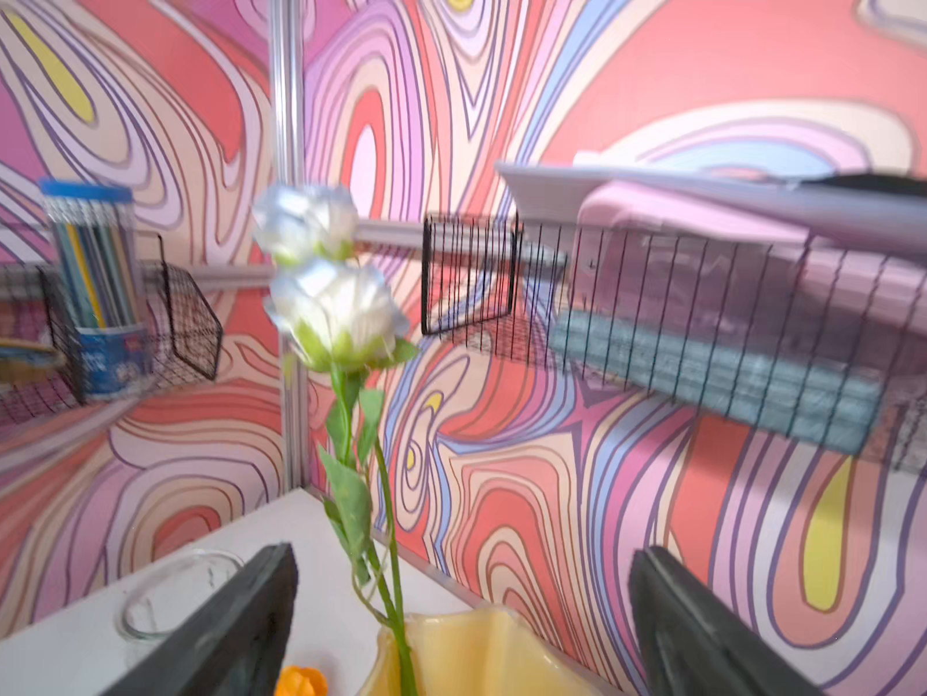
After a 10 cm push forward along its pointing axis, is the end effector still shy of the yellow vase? no
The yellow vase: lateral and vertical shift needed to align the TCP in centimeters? right by 0, then down by 18
